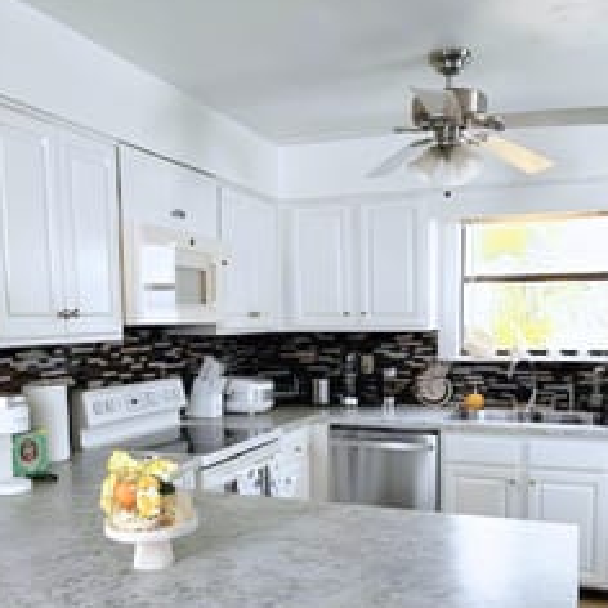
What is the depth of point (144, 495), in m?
1.269
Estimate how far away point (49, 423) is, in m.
2.322
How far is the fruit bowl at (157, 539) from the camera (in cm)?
132.5
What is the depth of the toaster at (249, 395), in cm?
355.7
